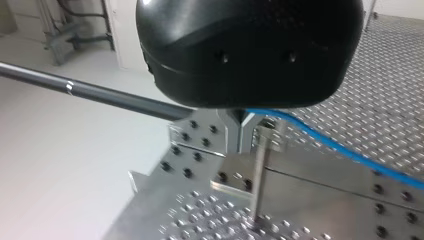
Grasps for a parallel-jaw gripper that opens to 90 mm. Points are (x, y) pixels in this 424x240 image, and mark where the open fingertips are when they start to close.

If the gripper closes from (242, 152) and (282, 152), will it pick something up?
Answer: Yes

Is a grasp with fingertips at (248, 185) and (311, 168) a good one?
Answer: No

